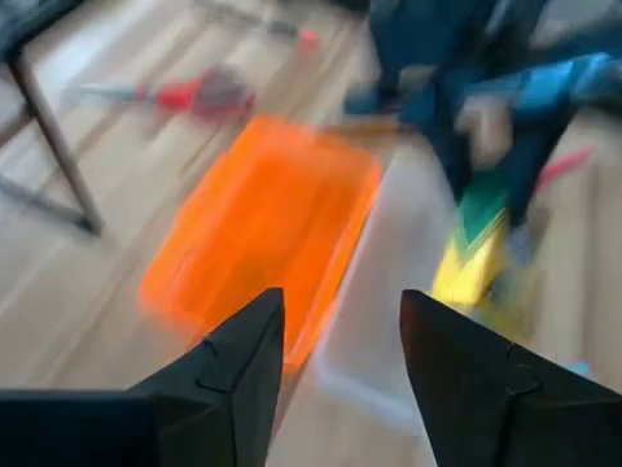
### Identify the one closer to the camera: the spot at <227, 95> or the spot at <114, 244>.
the spot at <114, 244>

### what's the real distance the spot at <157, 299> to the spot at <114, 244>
6.4 centimetres

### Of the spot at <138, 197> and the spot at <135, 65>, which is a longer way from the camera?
the spot at <135, 65>

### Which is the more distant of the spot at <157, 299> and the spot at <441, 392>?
the spot at <157, 299>

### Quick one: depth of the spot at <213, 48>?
50.4 centimetres

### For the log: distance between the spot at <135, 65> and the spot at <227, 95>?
10.9 centimetres

